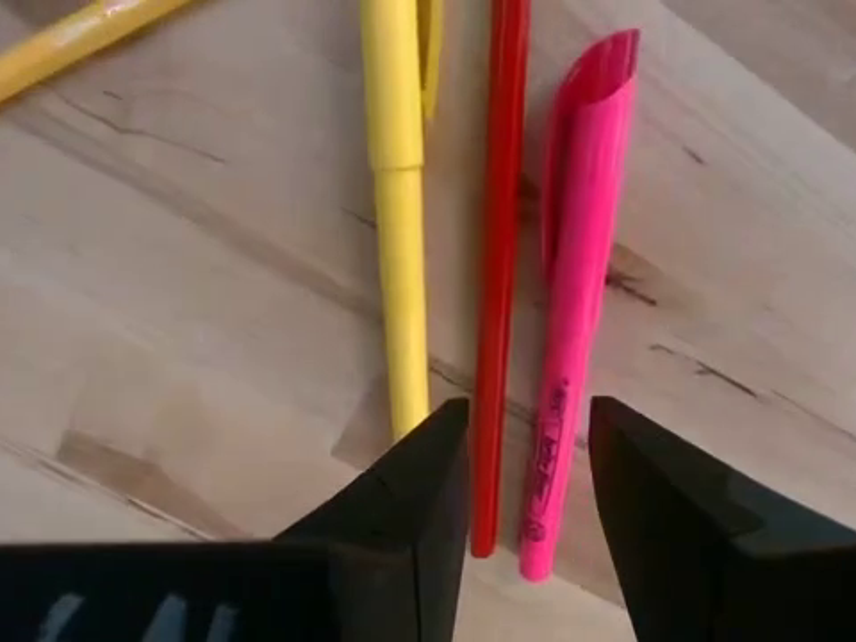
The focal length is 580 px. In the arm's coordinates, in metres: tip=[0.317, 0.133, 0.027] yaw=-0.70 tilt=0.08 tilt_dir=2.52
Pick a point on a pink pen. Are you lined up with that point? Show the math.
Pink pen: pixel (591, 115)
Where the gripper would land: (535, 353)
Offset right in the image ≈ 0.009 m
Offset up in the image ≈ 0.055 m
Image right, in the arm's axes = (cos(yaw), sin(yaw)) = (cos(-0.70), sin(-0.70)) = (0.765, -0.644)
Image up, in the arm's axes = (-sin(yaw), cos(yaw)) = (0.644, 0.765)
Move = offset right × image right + offset up × image up = 0.009 × (0.765, -0.644) + 0.055 × (0.644, 0.765) = (0.042, 0.036) m
Goal = tip + move = (0.317, 0.133) + (0.042, 0.036) = (0.359, 0.169) m
Length of the move = √(0.042² + 0.036²) = 0.055 m
Lined up (within 0.02 m)? 0.055 ≥ 0.02, so no
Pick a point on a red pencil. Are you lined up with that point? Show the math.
Red pencil: pixel (489, 400)
Where the gripper would land: (535, 353)
Offset right in the image ≈ -0.011 m
Offset up in the image ≈ -0.013 m
Image right, in the arm's axes = (cos(yaw), sin(yaw)) = (cos(-0.70), sin(-0.70)) = (0.765, -0.644)
Image up, in the arm's axes = (-sin(yaw), cos(yaw)) = (0.644, 0.765)
Move = offset right × image right + offset up × image up = -0.011 × (0.765, -0.644) + (-0.013) × (0.644, 0.765) = (-0.017, -0.003) m
Goal = tip + move = (0.317, 0.133) + (-0.017, -0.003) = (0.300, 0.130) m
Length of the move = √((-0.017)² + (-0.003)²) = 0.017 m
Lined up (within 0.02 m)? 0.017 < 0.02, so yes
